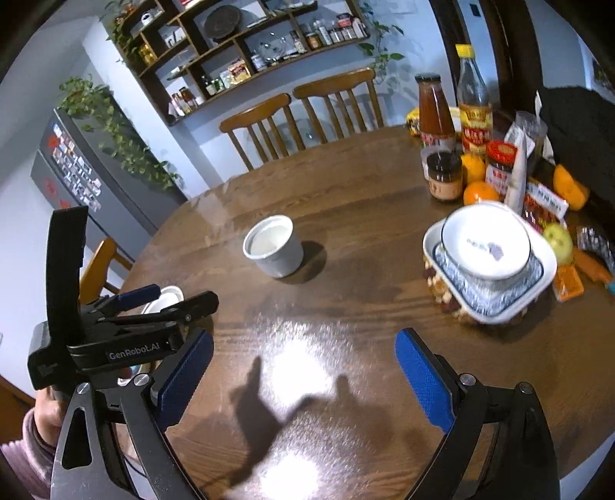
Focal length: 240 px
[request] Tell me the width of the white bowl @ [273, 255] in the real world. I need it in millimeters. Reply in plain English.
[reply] From the image, the width of the white bowl @ [273, 255] is estimated at 72 mm.
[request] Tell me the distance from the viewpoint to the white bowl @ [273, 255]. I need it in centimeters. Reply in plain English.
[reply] The distance from the camera to the white bowl @ [273, 255] is 31.7 cm.
